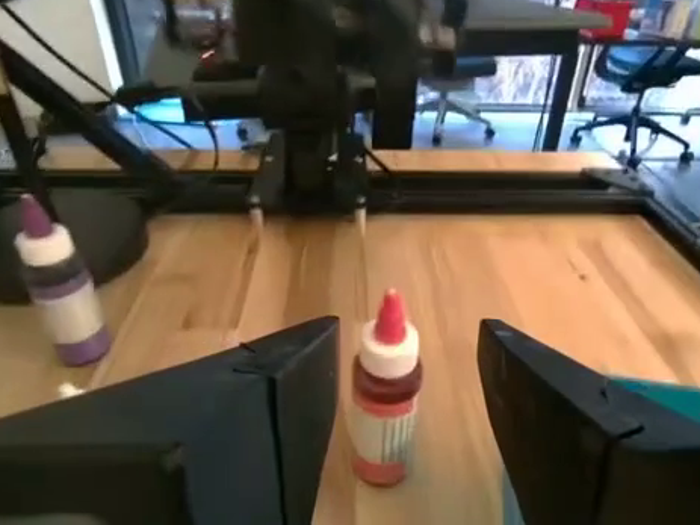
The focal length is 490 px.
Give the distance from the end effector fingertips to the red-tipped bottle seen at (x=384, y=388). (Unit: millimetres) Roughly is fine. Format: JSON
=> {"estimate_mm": 123}
